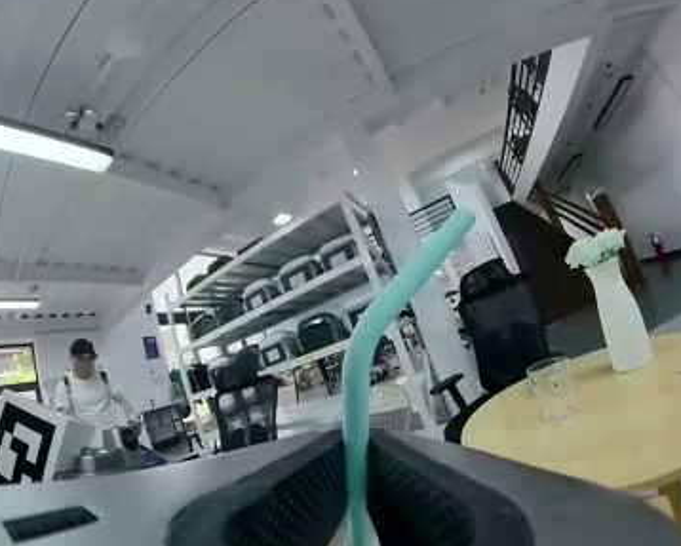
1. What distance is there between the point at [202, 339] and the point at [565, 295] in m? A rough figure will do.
4.7 m
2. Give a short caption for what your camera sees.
Gripper holding a teal straw in a workshop
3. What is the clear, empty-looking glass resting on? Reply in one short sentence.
The glass is on the round wooden table.
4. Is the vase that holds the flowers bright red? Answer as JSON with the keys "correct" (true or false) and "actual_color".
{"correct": false, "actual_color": "white"}
